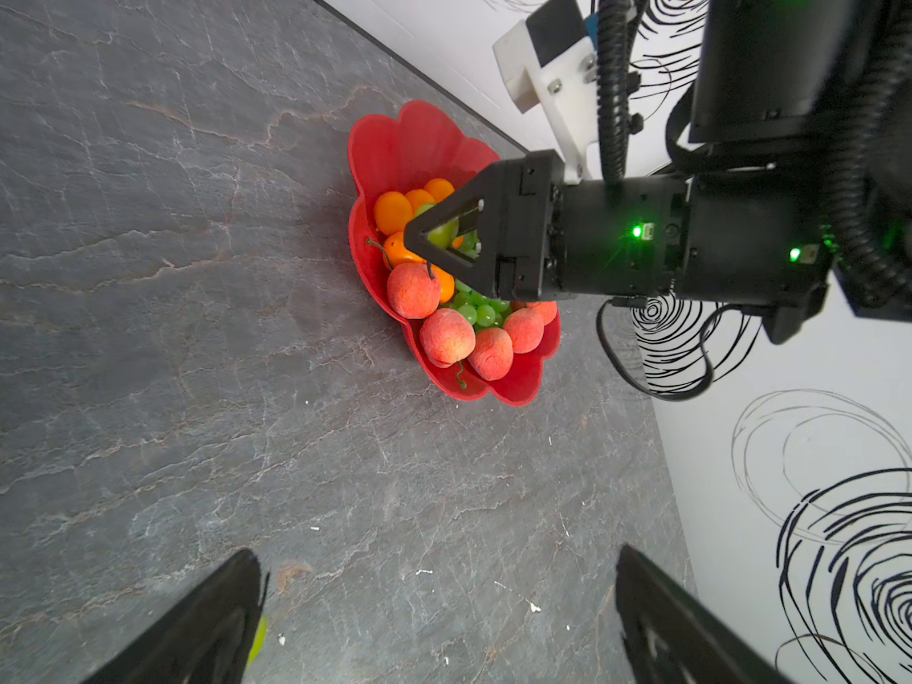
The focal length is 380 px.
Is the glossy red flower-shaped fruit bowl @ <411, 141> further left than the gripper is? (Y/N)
Y
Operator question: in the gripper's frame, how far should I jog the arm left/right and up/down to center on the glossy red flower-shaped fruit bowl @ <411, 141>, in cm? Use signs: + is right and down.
[-2.0, -8.8]
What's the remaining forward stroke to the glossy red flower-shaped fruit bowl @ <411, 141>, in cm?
30.4
